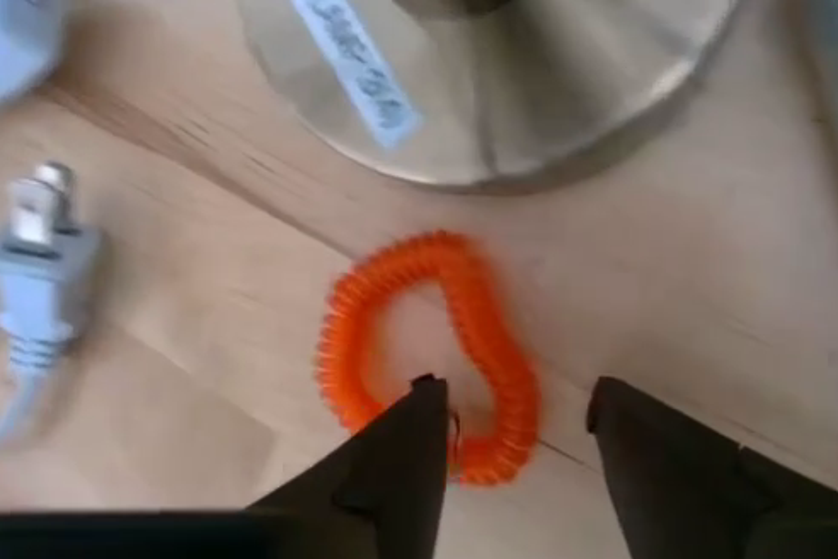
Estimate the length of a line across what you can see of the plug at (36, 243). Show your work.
True size ≈ 3.9 cm
Opposite edges: (15, 181), (71, 340)
Size in the image = √((71 - 15)² + (340 - 181)²) = 169 px
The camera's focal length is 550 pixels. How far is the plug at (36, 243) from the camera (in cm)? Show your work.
Depth = focal length × true size / size in the image = 550 × 3.9 / 169 = 12.7 cm
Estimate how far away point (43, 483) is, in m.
0.150
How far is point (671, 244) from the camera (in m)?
0.098
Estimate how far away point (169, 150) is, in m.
0.128
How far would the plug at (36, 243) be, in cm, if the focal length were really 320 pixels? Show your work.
Depth = focal length × true size / size in the image = 320 × 3.9 / 169 = 7.4 cm
